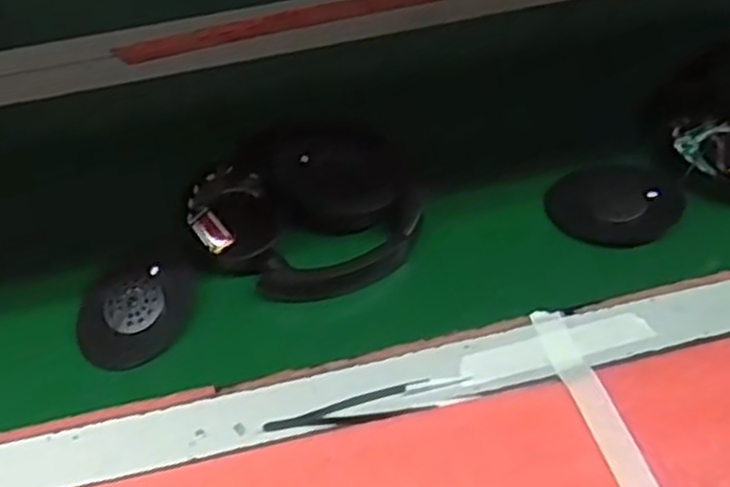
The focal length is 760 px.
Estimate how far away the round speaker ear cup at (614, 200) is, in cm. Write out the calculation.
Opposite edges: (543, 206), (685, 206)
Real span ≈ 9.4 cm
Span in the image = 685 - 543 = 142 px
Distance = focal length * real span / span in the image = 760 * 9.4 / 142 = 50.3 cm
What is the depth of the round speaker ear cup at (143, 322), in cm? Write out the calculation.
Opposite edges: (77, 316), (190, 316)
Real span ≈ 7.2 cm
Span in the image = 190 - 77 = 113 px
Distance = focal length * real span / span in the image = 760 * 7.2 / 113 = 48.4 cm
